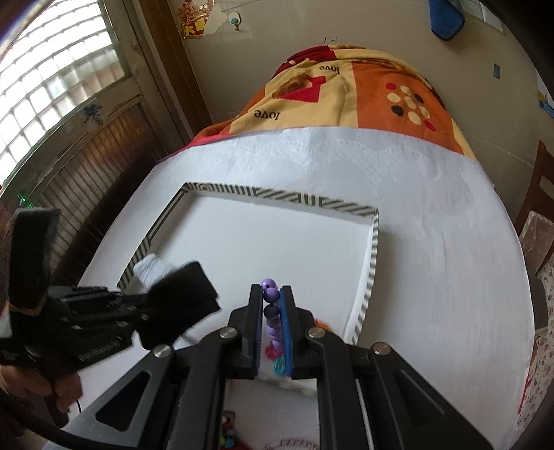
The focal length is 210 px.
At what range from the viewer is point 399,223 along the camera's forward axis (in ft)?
0.878

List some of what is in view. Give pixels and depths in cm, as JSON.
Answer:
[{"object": "patterned orange blanket", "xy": [346, 90], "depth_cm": 35.6}]

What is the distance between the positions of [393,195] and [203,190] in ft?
1.056

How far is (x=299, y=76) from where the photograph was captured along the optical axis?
16.34 inches

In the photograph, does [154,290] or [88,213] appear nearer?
[154,290]

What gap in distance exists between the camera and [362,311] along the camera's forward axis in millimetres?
186

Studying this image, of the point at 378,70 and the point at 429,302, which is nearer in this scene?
the point at 429,302

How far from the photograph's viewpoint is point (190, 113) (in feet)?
2.161

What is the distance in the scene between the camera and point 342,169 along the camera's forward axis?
0.307 metres

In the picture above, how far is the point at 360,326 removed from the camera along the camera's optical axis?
0.569 feet

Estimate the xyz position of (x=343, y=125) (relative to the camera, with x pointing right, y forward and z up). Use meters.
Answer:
(0.134, 0.321, 0.196)

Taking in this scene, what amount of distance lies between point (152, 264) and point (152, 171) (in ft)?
1.145

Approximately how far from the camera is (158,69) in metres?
0.478

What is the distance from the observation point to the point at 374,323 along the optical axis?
20.4 centimetres

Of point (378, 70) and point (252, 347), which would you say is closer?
point (252, 347)

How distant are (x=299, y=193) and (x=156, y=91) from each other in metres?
0.642

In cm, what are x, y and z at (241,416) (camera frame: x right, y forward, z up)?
(-2.8, 16.8, -19.6)

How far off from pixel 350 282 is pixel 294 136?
26.4 centimetres
